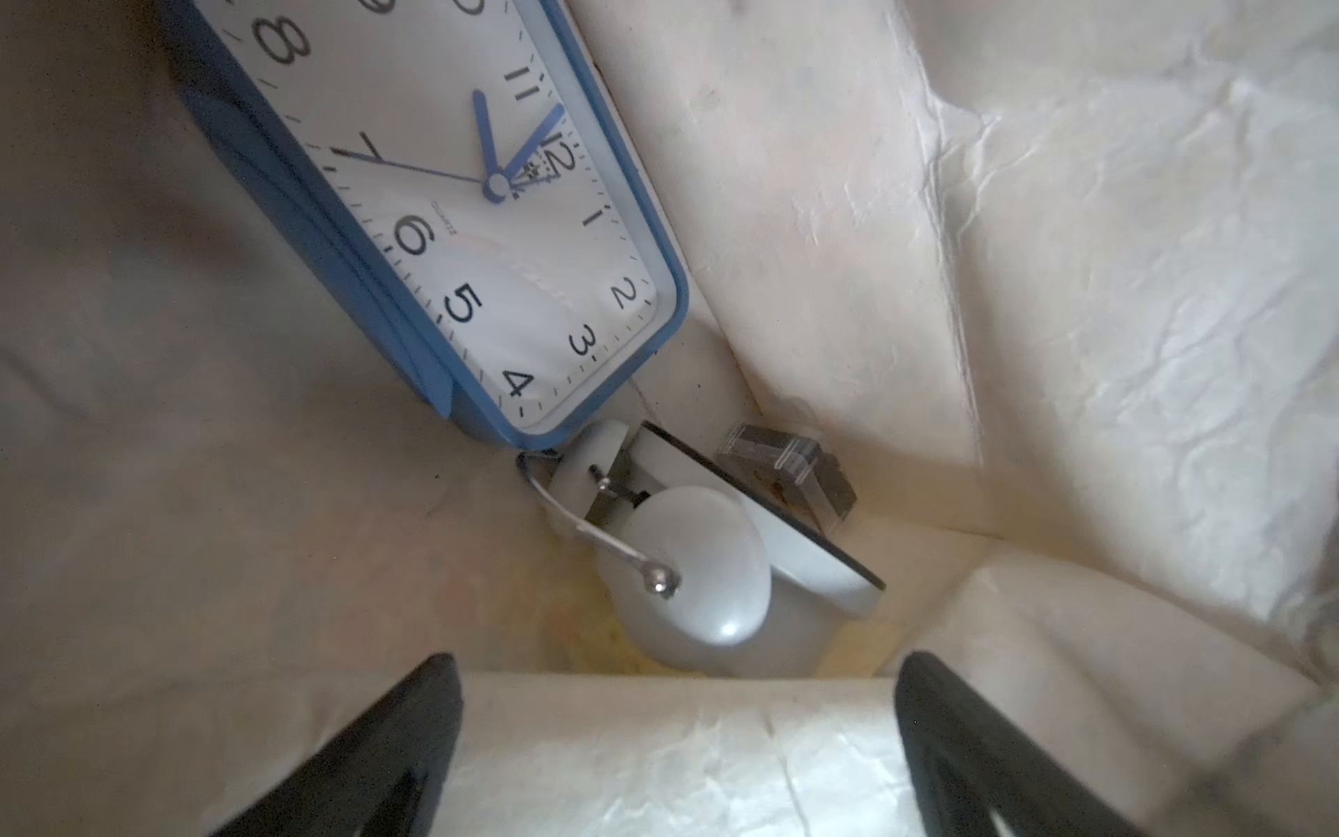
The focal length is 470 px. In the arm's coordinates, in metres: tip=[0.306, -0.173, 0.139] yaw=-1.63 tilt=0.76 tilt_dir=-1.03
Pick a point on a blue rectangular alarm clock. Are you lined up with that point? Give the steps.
Blue rectangular alarm clock: pixel (464, 218)
Where the gripper would land, going straight down: (497, 533)
Gap right in the picture ≈ -0.015 m
Gap up in the picture ≈ 0.104 m
Picture right, in the arm's axes = (cos(yaw), sin(yaw)) = (cos(-1.63), sin(-1.63)) = (-0.059, -0.998)
Picture up, in the arm's axes = (-sin(yaw), cos(yaw)) = (0.998, -0.059)
Move = gap right * picture right + gap up * picture up = -0.015 * (-0.059, -0.998) + 0.104 * (0.998, -0.059) = (0.105, 0.009) m
New position = tip + move = (0.306, -0.173) + (0.105, 0.009) = (0.411, -0.164) m
Distance to move = sqrt(0.105^2 + 0.009^2) = 0.105 m
Lined up (within 0.02 m)? 0.105 >= 0.02, so no
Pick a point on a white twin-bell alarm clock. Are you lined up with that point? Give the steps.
White twin-bell alarm clock: pixel (696, 572)
Where the gripper would land, going straight down: (497, 533)
Gap right in the picture ≈ 0.026 m
Gap up in the picture ≈ 0.007 m (measured in the arm's xy plane; from this camera angle, the point appears below the landing spot)
Picture right, in the arm's axes = (cos(yaw), sin(yaw)) = (cos(-1.63), sin(-1.63)) = (-0.059, -0.998)
Picture up, in the arm's axes = (-sin(yaw), cos(yaw)) = (0.998, -0.059)
Move = gap right * picture right + gap up * picture up = 0.026 * (-0.059, -0.998) + 0.007 * (0.998, -0.059) = (0.005, -0.026) m
New position = tip + move = (0.306, -0.173) + (0.005, -0.026) = (0.311, -0.199) m
Distance to move = sqrt(0.005^2 + (-0.026)^2) = 0.026 m
Lined up (within 0.02 m)? 0.026 >= 0.02, so no
